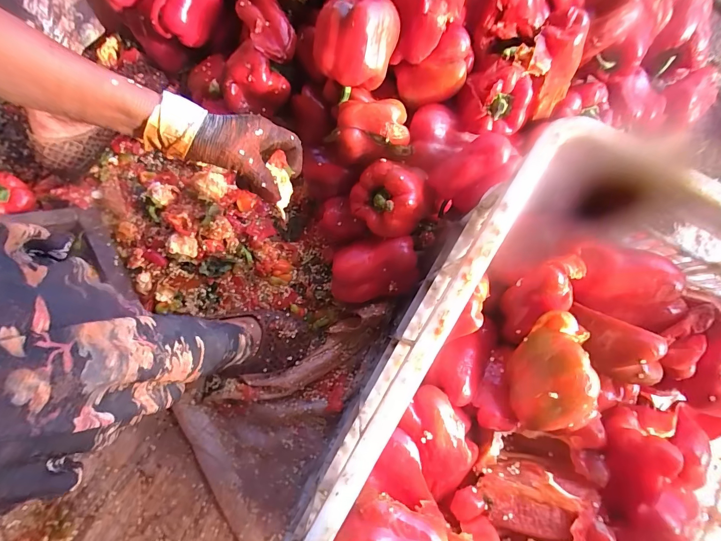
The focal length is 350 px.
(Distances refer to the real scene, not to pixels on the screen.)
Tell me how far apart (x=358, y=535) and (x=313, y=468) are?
9.10 inches

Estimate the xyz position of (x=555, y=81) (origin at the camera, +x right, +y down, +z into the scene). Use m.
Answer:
(0.256, -0.249, 0.467)

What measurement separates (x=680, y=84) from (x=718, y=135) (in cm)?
12.9

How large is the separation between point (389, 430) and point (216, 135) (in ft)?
1.018

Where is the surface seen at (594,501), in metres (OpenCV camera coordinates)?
(0.211, 0.209, 0.320)

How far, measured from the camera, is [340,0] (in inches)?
16.18

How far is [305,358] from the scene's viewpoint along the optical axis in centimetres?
52.4

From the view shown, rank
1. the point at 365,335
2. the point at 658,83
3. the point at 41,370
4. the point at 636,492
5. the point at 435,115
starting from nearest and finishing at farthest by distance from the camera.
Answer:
the point at 41,370
the point at 636,492
the point at 435,115
the point at 365,335
the point at 658,83

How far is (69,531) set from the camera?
489mm

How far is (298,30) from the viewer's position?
0.507m

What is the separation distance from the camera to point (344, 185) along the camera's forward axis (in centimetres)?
50.2

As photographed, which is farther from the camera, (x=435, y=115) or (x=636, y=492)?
(x=435, y=115)

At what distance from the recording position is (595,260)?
1.143ft

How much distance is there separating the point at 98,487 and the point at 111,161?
493mm

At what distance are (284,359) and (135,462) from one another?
0.845 ft

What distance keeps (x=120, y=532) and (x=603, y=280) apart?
688mm

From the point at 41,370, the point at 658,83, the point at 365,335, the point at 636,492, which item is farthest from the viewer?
the point at 658,83

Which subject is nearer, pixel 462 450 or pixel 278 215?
pixel 462 450

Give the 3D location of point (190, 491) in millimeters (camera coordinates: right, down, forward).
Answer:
(-241, 315, 505)

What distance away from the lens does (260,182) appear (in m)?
0.375

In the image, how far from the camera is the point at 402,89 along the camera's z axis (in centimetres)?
47.3

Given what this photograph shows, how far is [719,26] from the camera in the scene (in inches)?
25.50

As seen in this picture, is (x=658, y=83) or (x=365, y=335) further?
(x=658, y=83)
